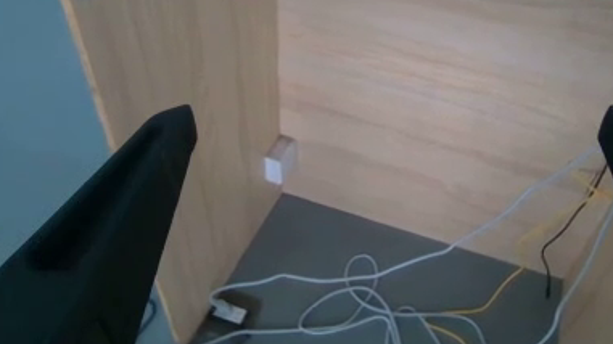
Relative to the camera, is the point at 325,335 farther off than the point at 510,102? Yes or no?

Yes

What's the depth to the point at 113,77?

The camera sees the point at 113,77 at a depth of 67.1 centimeters.

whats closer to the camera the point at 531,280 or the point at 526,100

In this photo, of the point at 531,280 and the point at 526,100, the one closer to the camera is the point at 526,100.

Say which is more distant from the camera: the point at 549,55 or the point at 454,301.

Of the point at 549,55 and the point at 454,301, the camera is farther from the point at 454,301.

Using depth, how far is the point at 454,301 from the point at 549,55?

A straight line from the point at 454,301 to the point at 549,55 would be 61.0 centimeters long.

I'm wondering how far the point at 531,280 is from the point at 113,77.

As the crow flies, the point at 113,77 to the point at 531,280 is 102.2 centimeters.

